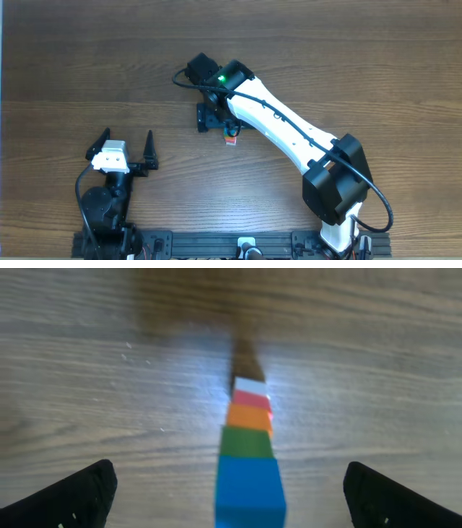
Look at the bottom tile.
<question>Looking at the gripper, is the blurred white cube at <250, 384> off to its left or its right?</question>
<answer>right</answer>
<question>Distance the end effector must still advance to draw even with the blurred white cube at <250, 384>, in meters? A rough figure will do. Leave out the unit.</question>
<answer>0.10</answer>
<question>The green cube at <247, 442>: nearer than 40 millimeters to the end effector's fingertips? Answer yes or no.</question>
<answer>yes</answer>
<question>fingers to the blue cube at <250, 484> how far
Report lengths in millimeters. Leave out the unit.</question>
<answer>9</answer>
